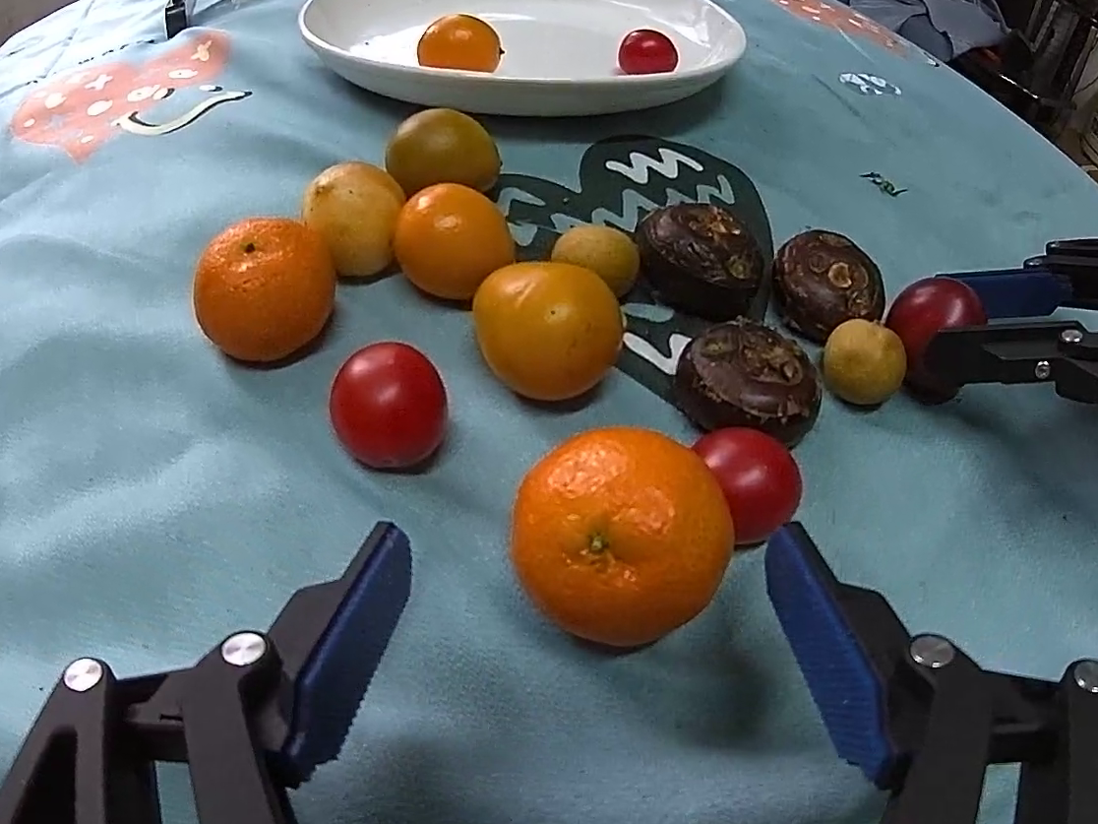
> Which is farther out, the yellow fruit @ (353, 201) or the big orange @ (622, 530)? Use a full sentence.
As for the yellow fruit @ (353, 201) and the big orange @ (622, 530), the farther away is the yellow fruit.
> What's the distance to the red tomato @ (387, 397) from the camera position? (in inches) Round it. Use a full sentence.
The distance between the lens and the red tomato @ (387, 397) is 5 in.
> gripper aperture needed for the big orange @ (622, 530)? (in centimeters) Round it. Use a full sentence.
A grasp on the big orange @ (622, 530) requires a jaw opening of about 4 cm.
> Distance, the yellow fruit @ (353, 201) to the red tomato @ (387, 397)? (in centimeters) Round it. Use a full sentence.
In the real scene, the yellow fruit @ (353, 201) and the red tomato @ (387, 397) are separated by 7 cm, point to point.
